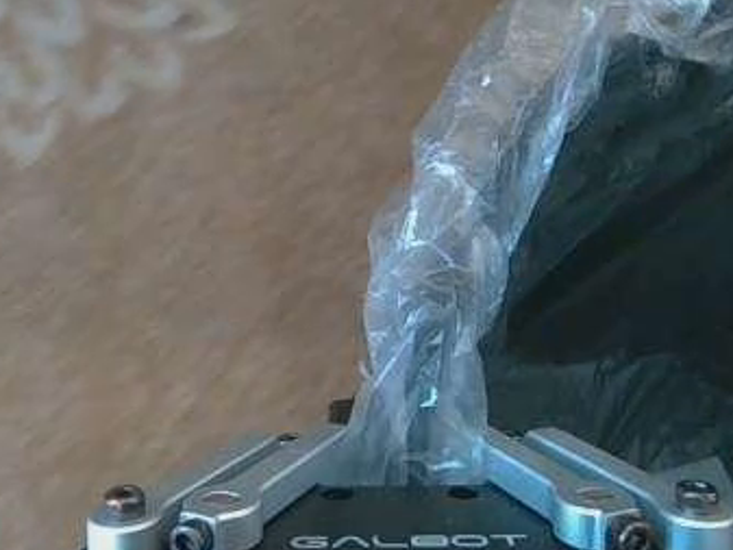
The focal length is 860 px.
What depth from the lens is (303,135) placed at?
0.552 metres

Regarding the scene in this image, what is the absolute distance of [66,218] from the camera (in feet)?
1.642

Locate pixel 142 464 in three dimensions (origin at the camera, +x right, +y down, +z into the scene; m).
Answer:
(-0.119, 0.100, 0.457)

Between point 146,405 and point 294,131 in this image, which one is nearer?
point 146,405

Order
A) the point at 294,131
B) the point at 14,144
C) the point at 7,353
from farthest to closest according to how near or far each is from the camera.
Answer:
the point at 294,131 > the point at 14,144 > the point at 7,353

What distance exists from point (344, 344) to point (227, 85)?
0.624ft

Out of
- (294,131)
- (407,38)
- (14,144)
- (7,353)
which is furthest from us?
(407,38)

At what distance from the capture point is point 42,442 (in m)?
0.451

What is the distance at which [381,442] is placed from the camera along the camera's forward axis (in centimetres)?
16.2

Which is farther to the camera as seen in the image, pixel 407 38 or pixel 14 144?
pixel 407 38

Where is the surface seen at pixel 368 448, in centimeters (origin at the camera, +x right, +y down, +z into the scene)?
(0.0, 3.2, 16.2)

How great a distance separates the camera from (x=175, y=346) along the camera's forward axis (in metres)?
0.485

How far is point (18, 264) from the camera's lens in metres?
0.485

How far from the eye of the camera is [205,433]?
46.9 centimetres

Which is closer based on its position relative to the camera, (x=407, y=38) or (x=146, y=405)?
(x=146, y=405)

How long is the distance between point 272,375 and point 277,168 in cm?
13.4

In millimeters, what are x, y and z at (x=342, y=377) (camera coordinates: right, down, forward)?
(-14, 58, 497)

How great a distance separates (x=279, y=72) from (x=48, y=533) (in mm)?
314

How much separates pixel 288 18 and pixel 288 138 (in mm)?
98

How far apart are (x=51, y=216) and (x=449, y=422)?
1.310ft

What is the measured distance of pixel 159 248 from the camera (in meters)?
0.504

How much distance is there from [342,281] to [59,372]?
169 mm

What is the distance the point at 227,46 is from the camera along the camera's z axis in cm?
56.9
